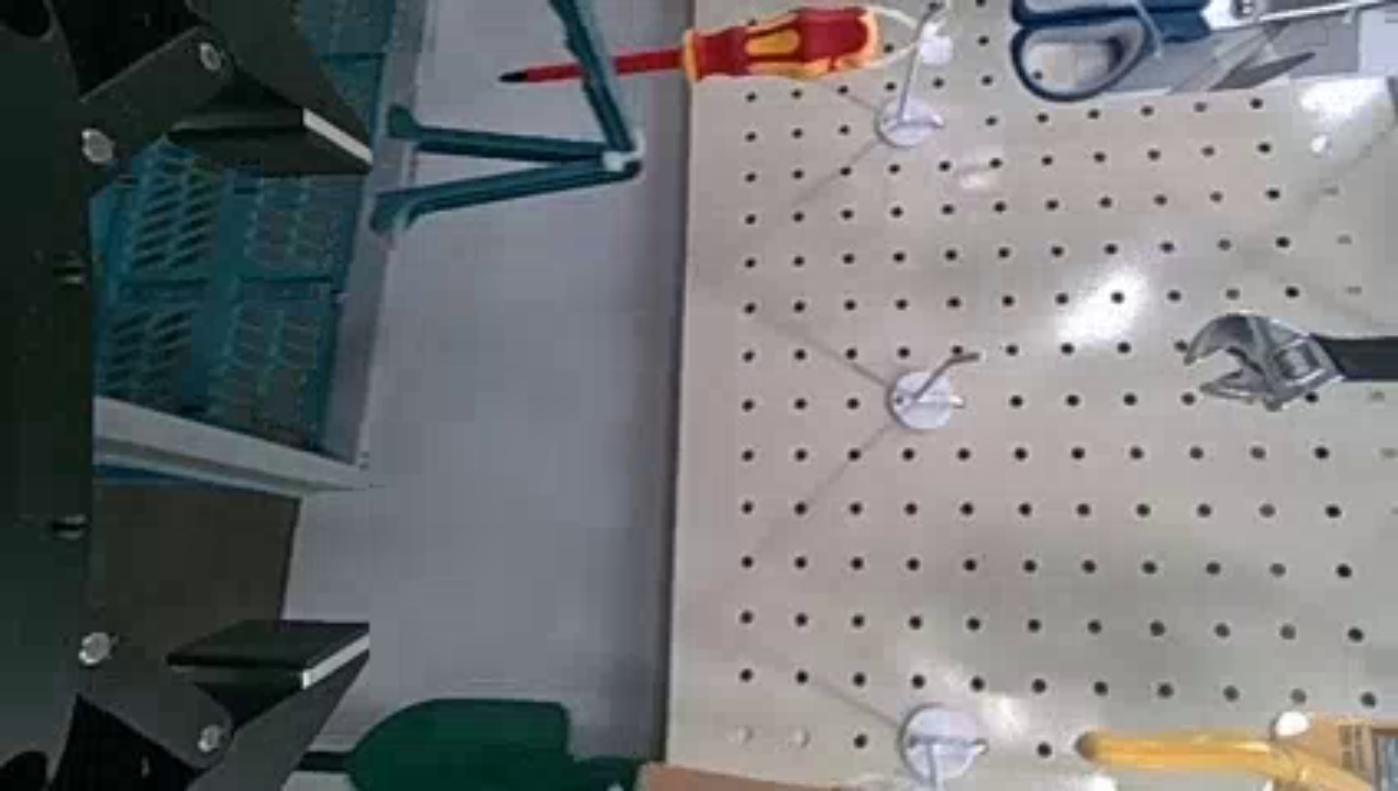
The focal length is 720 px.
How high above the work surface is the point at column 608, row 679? approx. 0.0 inches
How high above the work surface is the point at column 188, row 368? approx. 6.4 inches
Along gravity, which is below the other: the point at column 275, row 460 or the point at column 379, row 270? the point at column 379, row 270
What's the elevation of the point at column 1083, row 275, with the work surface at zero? approx. 1.1 inches
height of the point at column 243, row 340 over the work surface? approx. 6.3 inches
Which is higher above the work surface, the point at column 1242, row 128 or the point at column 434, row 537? the point at column 1242, row 128
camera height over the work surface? approx. 16.5 inches
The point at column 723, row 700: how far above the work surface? approx. 1.0 inches
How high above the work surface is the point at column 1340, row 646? approx. 0.9 inches
